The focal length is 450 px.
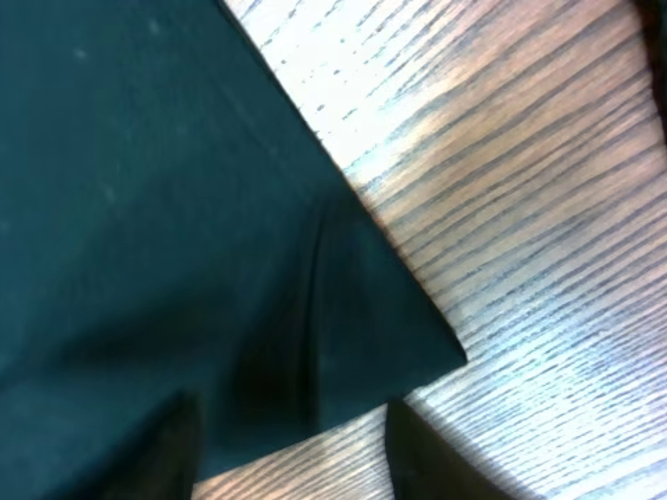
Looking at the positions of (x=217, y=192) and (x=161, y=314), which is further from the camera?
(x=161, y=314)

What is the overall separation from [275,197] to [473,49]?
0.285ft

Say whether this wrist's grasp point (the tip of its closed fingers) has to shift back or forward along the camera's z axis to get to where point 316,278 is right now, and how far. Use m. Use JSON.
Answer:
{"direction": "forward", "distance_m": 0.089}

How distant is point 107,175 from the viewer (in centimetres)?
18.6

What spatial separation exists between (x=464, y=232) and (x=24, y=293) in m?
0.205

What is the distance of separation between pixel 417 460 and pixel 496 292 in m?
0.112

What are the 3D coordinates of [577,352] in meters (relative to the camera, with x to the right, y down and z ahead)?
(0.090, 0.038, 0.177)

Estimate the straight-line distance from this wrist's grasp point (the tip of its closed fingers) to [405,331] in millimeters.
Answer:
97

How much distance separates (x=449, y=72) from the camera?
155mm

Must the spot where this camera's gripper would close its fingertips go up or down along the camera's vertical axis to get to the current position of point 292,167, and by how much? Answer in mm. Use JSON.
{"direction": "up", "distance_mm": 67}

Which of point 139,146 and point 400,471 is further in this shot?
point 139,146

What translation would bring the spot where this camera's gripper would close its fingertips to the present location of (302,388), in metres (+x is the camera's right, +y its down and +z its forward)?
(-0.005, 0.026, 0.103)

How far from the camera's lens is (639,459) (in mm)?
185

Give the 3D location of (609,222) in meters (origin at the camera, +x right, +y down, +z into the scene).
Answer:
(0.094, -0.009, 0.163)

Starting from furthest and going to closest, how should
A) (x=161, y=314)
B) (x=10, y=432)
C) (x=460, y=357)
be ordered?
(x=10, y=432) > (x=161, y=314) > (x=460, y=357)

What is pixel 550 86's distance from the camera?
15.3 cm

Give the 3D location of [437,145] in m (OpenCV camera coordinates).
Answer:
(0.036, -0.037, 0.162)

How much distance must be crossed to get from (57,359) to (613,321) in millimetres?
248

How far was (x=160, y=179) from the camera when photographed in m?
0.185

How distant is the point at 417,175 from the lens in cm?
16.6

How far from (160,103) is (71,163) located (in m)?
0.051

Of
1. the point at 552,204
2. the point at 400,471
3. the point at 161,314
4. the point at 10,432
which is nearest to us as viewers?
the point at 400,471

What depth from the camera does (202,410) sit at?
0.212 meters

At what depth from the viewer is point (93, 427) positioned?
0.229 m

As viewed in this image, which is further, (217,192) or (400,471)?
(217,192)

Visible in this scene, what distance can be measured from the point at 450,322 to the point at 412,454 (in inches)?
4.25

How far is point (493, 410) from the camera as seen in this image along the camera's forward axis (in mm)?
188
